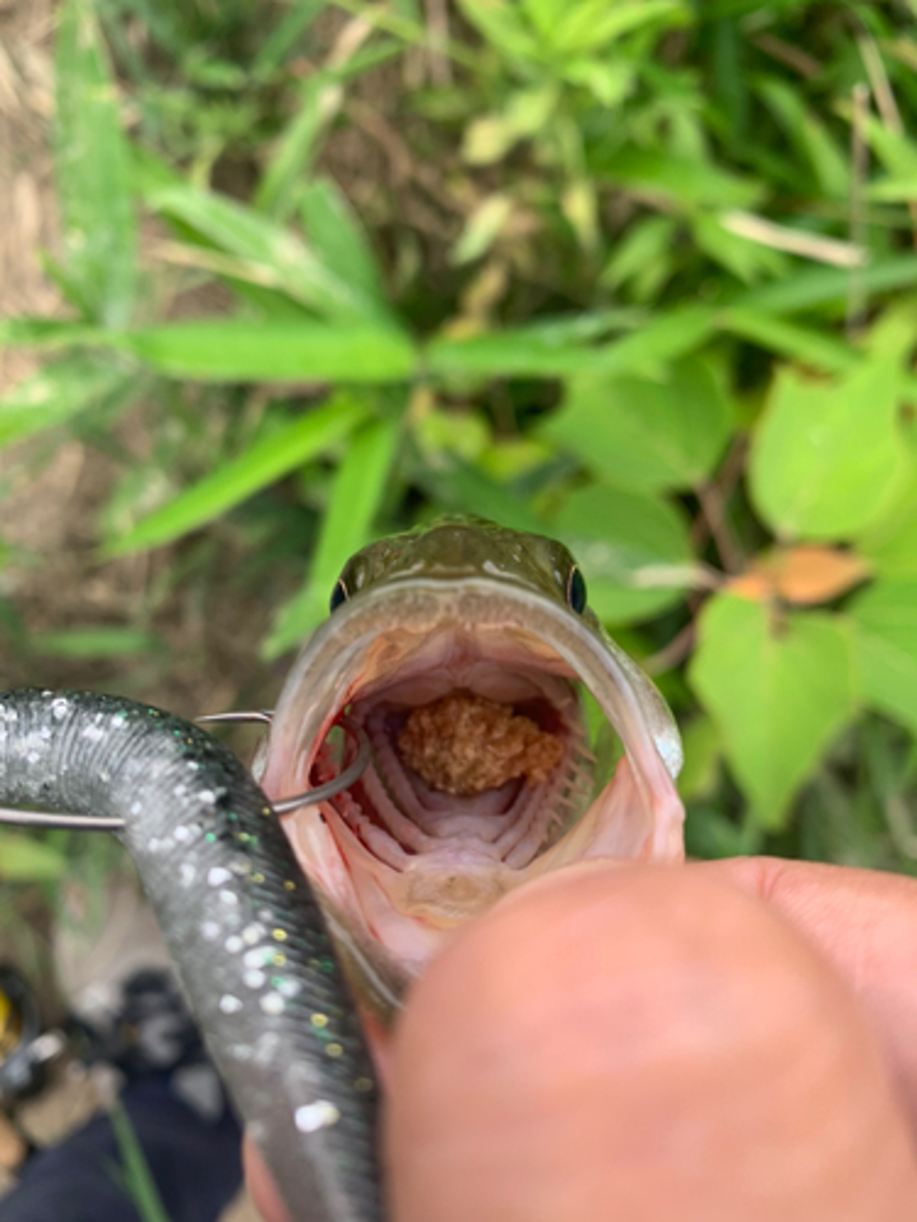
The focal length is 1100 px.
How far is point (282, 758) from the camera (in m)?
0.262
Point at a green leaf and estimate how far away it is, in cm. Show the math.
Pixel: (275, 350)
Edge pixels: (118, 345), (414, 355)
Size in the image = sqrt((414 - 118)^2 + (355 - 345)^2) = 296 px
Physical size: about 12.0 cm
Depth = focal length * physical size / size in the image = 1100 * 12.0 / 296 = 44.6 cm
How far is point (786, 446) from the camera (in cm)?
43.5
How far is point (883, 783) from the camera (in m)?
0.557
